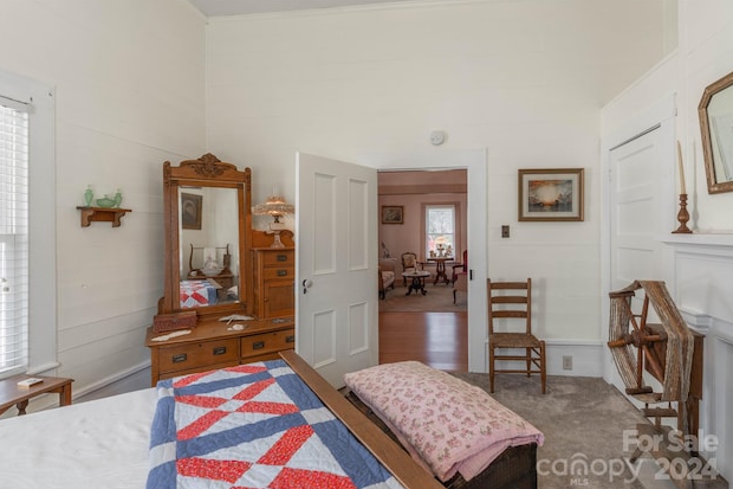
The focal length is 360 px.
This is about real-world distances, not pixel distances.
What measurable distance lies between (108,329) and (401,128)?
2.91 m

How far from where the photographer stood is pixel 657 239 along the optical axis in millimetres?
2041

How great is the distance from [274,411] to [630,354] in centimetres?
157

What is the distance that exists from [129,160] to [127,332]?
1278 mm

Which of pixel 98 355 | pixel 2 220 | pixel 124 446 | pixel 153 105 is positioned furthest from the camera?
pixel 153 105

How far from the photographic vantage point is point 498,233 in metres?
3.41

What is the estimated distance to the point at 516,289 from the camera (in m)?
3.34

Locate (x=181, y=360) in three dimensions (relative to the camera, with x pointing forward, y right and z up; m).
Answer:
(2.51, -1.28, -0.80)

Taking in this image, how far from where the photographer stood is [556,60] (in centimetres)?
330

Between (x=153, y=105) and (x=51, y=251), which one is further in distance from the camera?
(x=153, y=105)

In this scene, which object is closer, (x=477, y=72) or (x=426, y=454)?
(x=426, y=454)

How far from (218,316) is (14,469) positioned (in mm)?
2069

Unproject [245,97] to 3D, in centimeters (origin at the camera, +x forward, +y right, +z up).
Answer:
(361, -120, 145)

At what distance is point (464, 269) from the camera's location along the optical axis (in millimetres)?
8550

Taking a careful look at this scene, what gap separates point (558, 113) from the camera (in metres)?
3.32

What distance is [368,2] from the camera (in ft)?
11.2

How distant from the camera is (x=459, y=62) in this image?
11.2 ft

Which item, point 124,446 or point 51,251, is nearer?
point 124,446

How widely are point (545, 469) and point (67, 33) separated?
3.81 meters

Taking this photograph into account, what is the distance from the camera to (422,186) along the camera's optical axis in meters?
8.36

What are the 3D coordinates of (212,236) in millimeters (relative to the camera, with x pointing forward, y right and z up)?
(3054, -1296, 69)

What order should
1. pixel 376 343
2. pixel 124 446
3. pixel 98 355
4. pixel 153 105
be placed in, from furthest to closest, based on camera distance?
1. pixel 376 343
2. pixel 153 105
3. pixel 98 355
4. pixel 124 446

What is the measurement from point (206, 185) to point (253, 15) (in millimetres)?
1829
